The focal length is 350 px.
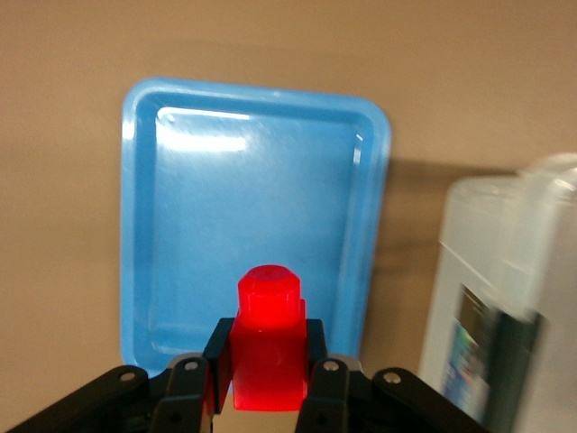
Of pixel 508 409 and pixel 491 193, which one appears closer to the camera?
pixel 508 409

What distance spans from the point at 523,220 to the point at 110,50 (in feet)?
1.306

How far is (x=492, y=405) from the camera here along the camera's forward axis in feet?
0.769

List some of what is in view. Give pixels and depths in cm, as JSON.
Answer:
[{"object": "blue tray", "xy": [252, 180], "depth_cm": 37.9}, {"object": "box", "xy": [532, 298], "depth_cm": 22.1}, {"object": "block", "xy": [268, 329], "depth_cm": 14.0}]

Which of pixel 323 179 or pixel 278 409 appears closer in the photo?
pixel 278 409

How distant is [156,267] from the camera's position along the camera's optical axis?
15.74 inches

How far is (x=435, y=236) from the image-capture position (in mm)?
389

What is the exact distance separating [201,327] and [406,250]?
0.836 ft

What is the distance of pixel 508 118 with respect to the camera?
363mm

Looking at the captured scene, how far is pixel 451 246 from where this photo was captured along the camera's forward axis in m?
0.359

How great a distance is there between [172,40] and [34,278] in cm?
31.2

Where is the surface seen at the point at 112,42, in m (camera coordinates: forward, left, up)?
(0.353, 0.183, 0.181)

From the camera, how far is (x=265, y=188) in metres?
0.381

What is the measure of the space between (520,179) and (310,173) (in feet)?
0.651

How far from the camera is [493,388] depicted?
0.233 meters

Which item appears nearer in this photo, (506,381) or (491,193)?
(506,381)

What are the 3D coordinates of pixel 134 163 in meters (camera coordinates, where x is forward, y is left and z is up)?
(0.355, 0.160, 0.058)

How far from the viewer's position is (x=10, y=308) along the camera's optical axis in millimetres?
412
